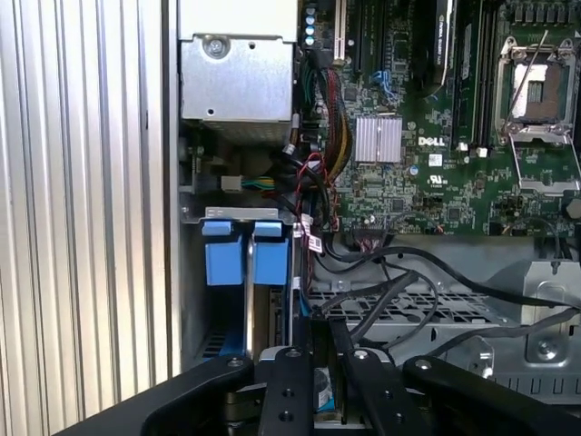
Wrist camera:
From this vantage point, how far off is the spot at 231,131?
24.0 centimetres

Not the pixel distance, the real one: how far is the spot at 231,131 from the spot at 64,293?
27.3 centimetres

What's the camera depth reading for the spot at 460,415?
9.3 centimetres

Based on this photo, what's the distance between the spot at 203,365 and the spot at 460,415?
7.1 centimetres

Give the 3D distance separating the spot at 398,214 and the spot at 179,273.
22.5 centimetres

